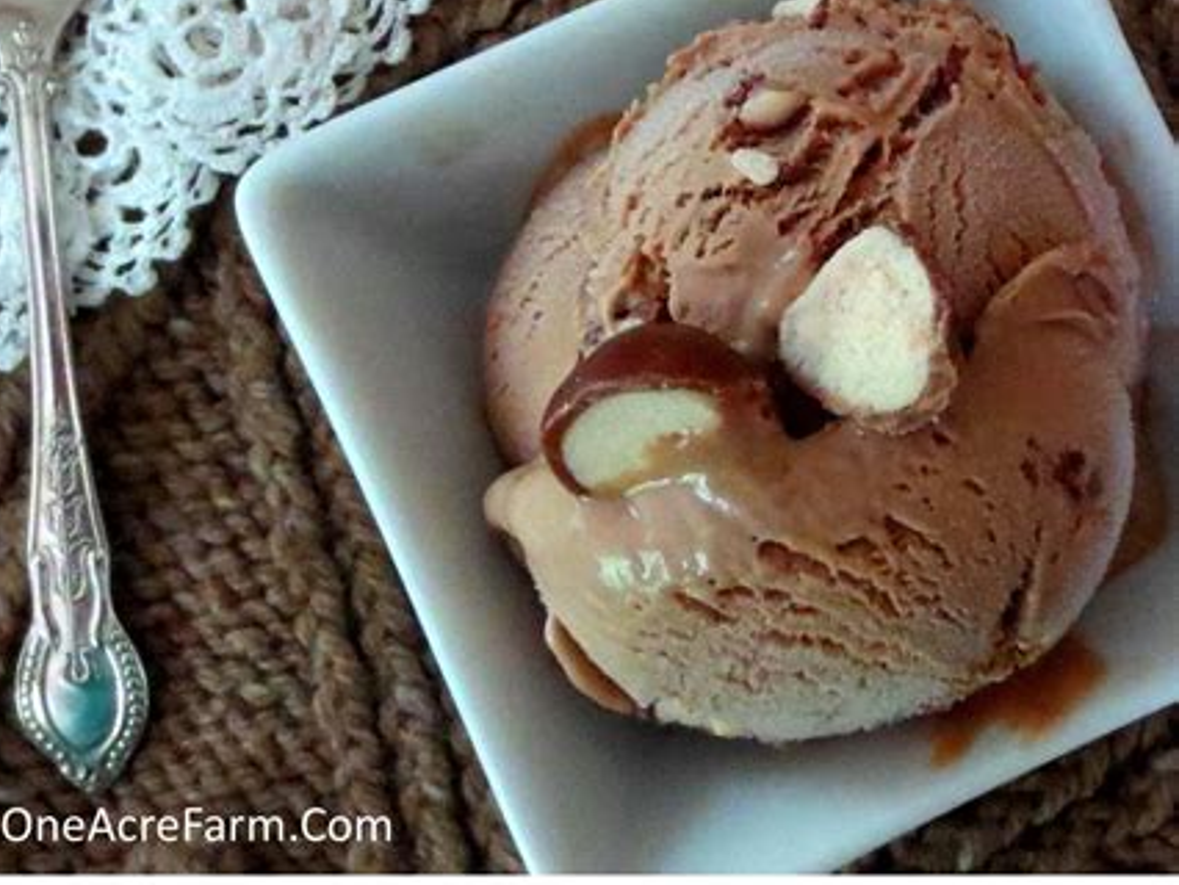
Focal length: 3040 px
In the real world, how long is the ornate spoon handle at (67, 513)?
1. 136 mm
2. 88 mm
2. 88 mm
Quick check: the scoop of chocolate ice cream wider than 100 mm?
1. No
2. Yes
1. No
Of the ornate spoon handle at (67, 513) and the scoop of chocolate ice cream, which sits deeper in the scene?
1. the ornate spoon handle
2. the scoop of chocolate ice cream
1. the ornate spoon handle
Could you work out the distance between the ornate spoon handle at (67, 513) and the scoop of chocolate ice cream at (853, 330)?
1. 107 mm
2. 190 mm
1. 107 mm
